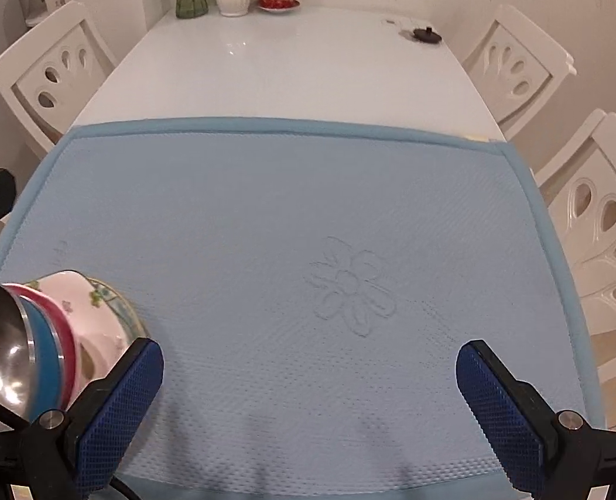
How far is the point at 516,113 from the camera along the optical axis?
63.9 cm

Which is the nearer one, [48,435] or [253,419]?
[48,435]

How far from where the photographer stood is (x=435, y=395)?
0.977ft

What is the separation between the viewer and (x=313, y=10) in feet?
2.715

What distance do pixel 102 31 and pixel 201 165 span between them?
2.203ft

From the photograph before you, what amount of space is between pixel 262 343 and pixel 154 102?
452 millimetres

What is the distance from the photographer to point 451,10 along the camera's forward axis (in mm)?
824

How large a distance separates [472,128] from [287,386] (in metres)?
0.509

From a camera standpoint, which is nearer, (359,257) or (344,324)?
(344,324)

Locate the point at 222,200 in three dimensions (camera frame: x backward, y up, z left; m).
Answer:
(-0.409, 0.058, 0.099)

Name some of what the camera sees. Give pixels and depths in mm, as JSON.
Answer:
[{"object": "pink bowl", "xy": [66, 323], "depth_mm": 221}]

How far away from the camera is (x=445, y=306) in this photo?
0.349 m

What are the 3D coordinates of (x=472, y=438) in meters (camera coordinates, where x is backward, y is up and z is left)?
(-0.273, -0.173, -0.151)

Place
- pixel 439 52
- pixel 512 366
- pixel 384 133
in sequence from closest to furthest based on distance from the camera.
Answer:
pixel 512 366, pixel 384 133, pixel 439 52

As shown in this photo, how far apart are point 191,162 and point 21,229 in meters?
0.253

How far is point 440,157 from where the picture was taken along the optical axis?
47.6cm

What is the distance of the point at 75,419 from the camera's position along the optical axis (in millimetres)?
64

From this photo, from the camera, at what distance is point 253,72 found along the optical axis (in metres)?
0.598
